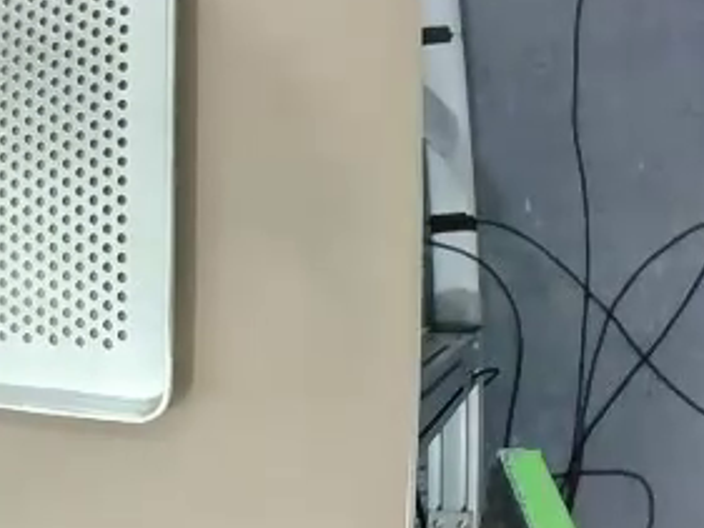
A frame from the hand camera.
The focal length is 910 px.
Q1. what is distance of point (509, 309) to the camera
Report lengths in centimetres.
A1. It's about 123.6 cm away.

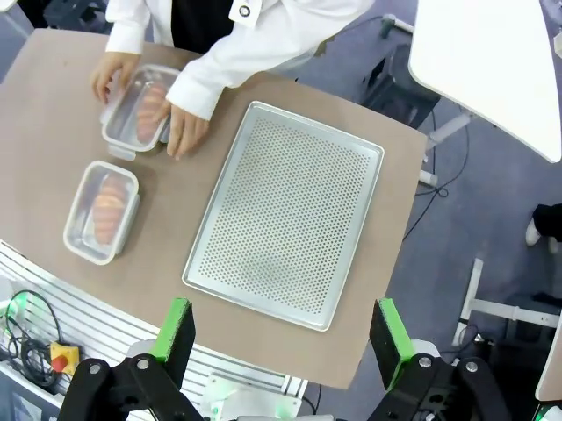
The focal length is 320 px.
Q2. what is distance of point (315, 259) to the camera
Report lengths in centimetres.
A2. It's about 62.9 cm away.

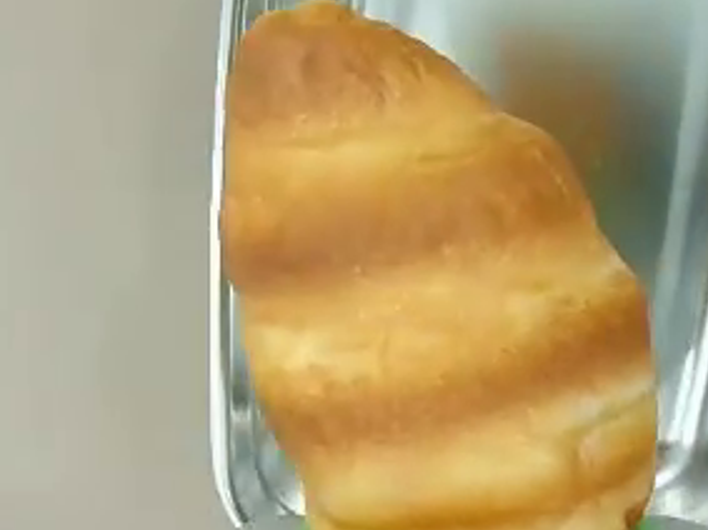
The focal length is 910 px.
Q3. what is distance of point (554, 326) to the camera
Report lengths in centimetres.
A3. It's about 9.7 cm away.

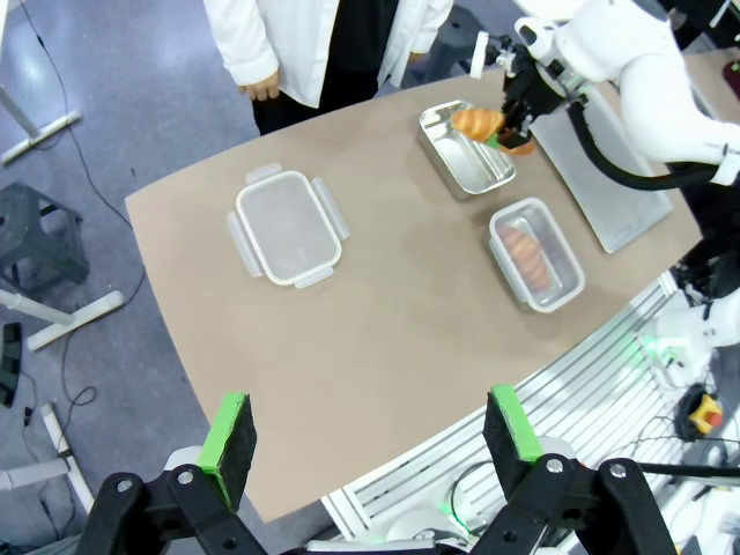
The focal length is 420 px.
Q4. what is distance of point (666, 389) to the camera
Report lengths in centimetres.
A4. It's about 87.2 cm away.

